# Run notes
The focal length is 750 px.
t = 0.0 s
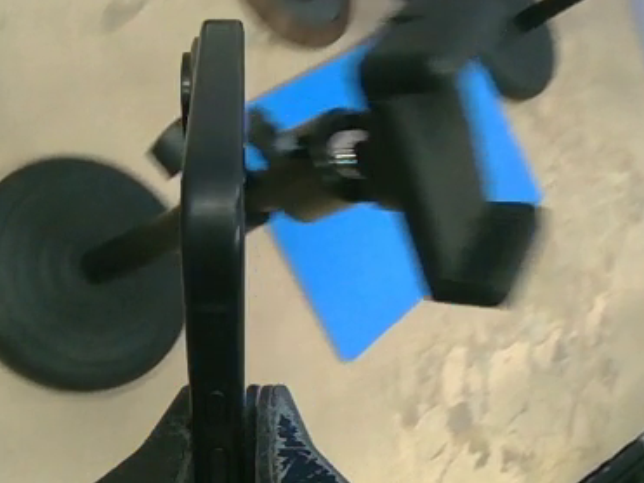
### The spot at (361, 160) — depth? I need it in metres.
About 0.187 m.

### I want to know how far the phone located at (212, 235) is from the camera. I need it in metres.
About 0.088 m.

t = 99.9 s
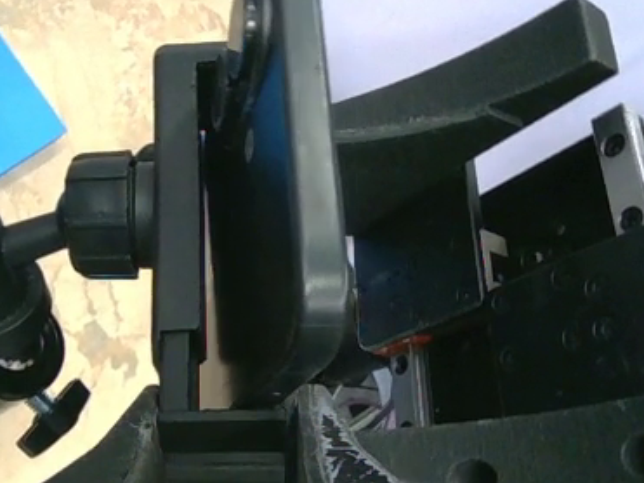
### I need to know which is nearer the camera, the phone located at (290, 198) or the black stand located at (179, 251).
The phone.

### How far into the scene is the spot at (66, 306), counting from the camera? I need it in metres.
About 0.449 m.

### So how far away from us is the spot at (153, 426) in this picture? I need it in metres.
About 0.119 m.

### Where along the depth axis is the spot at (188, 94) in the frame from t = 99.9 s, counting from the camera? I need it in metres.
About 0.160 m.

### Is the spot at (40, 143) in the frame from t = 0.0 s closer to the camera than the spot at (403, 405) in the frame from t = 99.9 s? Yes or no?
No.

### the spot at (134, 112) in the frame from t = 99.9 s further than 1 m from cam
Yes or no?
No.

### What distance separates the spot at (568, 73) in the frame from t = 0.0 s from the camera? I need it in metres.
About 0.666 m.

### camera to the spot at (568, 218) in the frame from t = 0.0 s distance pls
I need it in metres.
About 0.622 m.

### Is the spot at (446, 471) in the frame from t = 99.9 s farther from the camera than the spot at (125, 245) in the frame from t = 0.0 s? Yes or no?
No.

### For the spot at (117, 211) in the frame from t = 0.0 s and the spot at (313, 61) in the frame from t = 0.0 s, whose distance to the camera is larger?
The spot at (313, 61) in the frame from t = 0.0 s.

